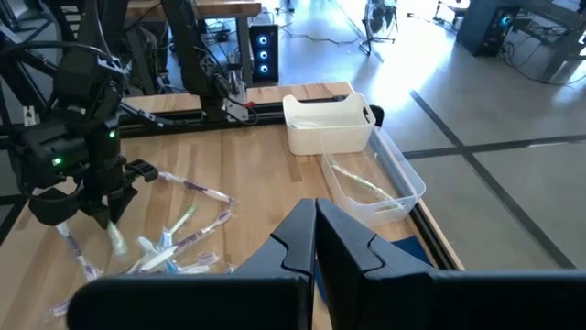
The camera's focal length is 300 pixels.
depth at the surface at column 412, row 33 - 3.54 m
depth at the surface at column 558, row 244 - 1.47 m
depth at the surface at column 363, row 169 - 0.65 m
